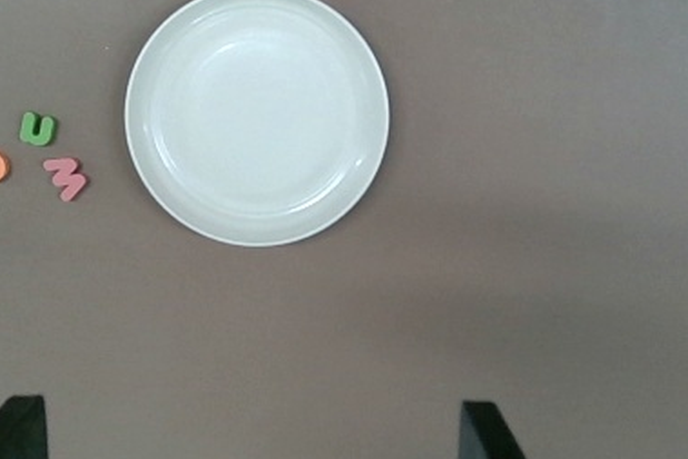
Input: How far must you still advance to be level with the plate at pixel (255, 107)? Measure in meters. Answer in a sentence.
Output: I'd say 0.392 meters.
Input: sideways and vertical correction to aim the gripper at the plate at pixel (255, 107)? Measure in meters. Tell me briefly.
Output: Approximately 0.025 meters left and 0.056 meters up.
